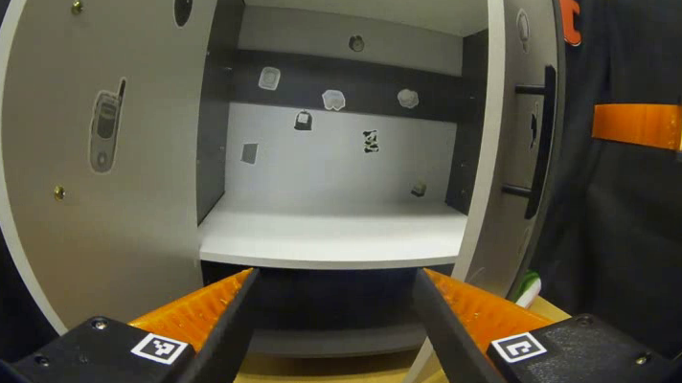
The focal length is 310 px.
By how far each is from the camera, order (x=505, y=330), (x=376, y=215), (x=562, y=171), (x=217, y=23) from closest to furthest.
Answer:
1. (x=505, y=330)
2. (x=217, y=23)
3. (x=376, y=215)
4. (x=562, y=171)

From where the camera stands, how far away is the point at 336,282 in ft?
1.984

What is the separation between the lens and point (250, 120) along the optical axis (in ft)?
1.843

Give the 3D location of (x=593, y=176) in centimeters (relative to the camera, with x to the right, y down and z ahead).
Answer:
(98.7, -1.0, 90.2)

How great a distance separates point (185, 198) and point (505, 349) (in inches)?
11.09

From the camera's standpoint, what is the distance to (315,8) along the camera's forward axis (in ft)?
1.599

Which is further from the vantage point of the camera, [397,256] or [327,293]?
[327,293]

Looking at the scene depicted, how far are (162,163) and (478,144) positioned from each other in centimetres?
53.5

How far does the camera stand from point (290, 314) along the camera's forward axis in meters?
0.492

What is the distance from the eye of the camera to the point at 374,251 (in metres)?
0.394

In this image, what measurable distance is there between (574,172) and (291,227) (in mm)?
1049

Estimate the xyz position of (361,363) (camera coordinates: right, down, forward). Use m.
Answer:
(0.038, 0.373, 0.493)

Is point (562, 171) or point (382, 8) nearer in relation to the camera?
point (382, 8)

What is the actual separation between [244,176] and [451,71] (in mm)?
508

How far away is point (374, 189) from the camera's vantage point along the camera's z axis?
64.1 centimetres

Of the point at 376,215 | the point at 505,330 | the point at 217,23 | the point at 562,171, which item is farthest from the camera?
the point at 562,171

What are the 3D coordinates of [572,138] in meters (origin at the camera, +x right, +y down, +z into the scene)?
(0.833, -0.173, 0.857)

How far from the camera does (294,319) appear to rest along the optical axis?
18.86 inches

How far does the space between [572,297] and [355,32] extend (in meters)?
1.350

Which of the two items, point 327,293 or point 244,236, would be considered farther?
point 327,293

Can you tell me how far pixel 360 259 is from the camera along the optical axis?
36.7 cm

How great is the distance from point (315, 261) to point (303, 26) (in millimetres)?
494

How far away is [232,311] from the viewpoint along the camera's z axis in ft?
0.365
